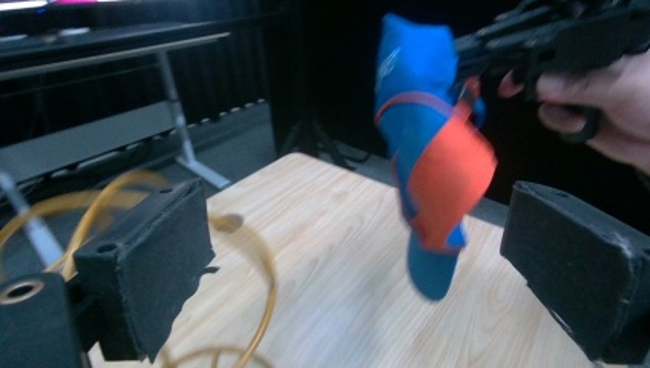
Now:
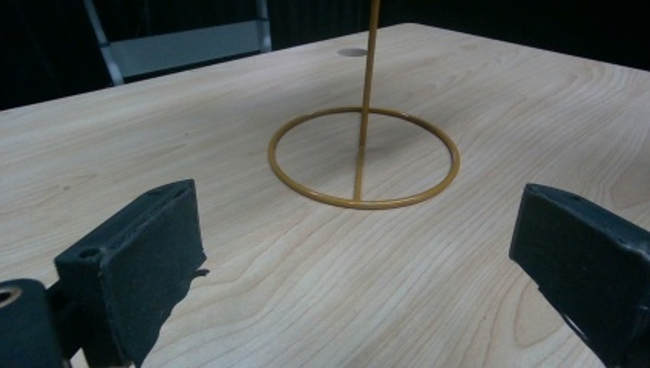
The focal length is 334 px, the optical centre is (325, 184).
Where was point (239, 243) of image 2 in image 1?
out of view
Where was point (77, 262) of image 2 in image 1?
on the gripper
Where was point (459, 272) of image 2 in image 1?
out of view
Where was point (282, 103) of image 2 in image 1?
hidden
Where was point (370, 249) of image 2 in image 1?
out of view
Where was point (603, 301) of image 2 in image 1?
on the gripper
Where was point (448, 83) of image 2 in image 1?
[308, 275]
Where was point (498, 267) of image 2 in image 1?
out of view
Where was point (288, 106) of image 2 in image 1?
hidden
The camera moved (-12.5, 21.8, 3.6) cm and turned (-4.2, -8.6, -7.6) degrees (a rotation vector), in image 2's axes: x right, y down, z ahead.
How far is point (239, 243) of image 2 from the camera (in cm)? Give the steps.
In image 1: out of view, so can't triangulate
Depth ≈ 20.4 cm
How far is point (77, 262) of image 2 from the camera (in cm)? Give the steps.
In image 1: it moves with the camera, so can't triangulate
Depth ≈ 5.5 cm
